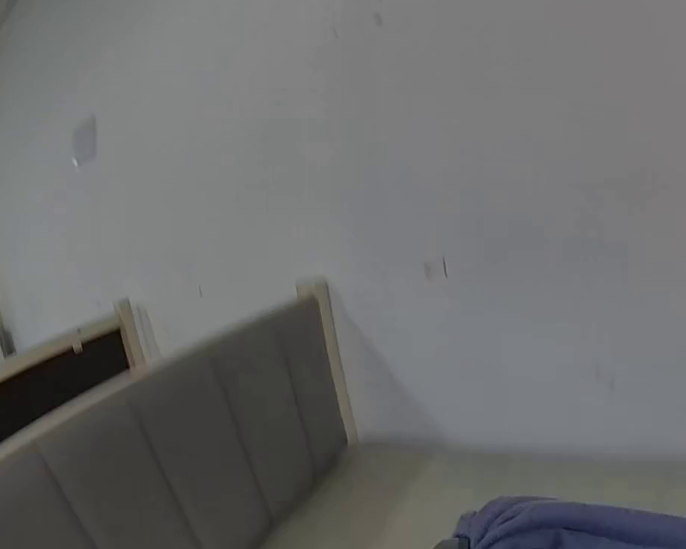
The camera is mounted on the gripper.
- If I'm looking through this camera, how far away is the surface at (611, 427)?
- About 67.0 cm.
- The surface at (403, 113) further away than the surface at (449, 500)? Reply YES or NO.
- YES.
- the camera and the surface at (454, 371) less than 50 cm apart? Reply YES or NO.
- NO.
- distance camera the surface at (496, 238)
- About 74.6 cm.
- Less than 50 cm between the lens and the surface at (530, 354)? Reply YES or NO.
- NO.
